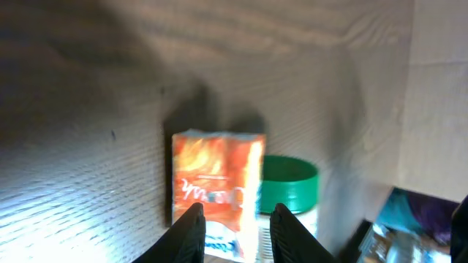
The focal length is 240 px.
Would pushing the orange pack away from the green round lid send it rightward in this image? No.
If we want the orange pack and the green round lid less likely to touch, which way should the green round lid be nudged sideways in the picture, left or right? Right.
